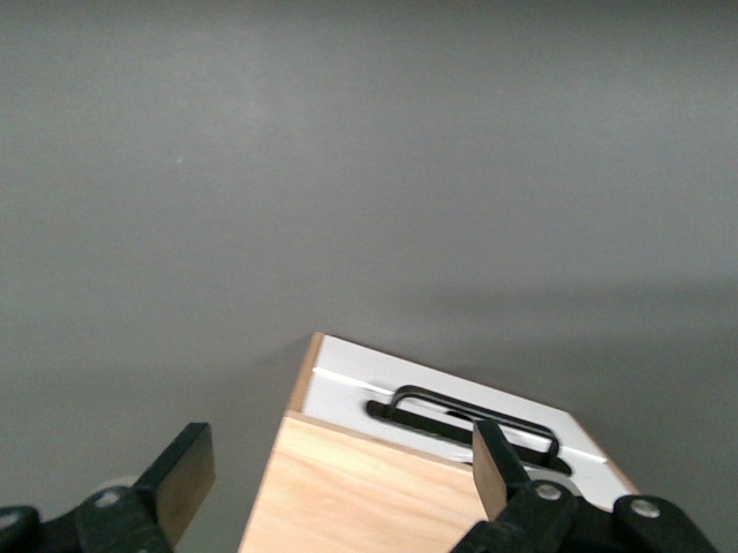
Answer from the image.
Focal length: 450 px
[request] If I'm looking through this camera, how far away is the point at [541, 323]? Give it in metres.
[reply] Roughly 0.55 m
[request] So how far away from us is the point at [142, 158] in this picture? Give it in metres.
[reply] Roughly 0.51 m
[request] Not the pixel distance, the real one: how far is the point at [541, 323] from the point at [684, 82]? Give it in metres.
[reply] Roughly 0.31 m
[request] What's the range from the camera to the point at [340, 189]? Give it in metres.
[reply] Roughly 0.52 m
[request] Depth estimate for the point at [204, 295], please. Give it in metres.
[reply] Roughly 0.54 m
